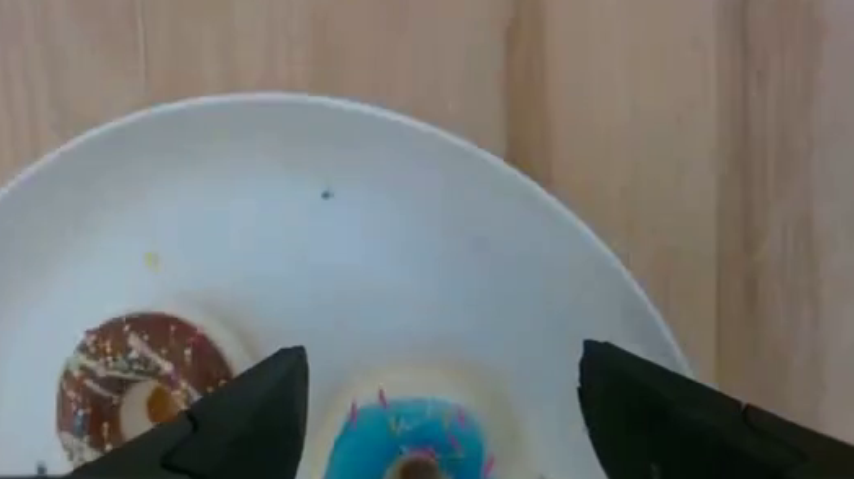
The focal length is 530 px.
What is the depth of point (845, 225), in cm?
11.6
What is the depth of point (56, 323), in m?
0.14
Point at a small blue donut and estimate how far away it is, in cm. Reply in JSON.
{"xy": [411, 474], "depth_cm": 10.8}
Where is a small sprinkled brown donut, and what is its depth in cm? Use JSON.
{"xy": [144, 380], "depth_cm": 11.7}
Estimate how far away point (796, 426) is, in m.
0.07
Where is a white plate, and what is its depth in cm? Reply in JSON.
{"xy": [356, 196], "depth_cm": 12.4}
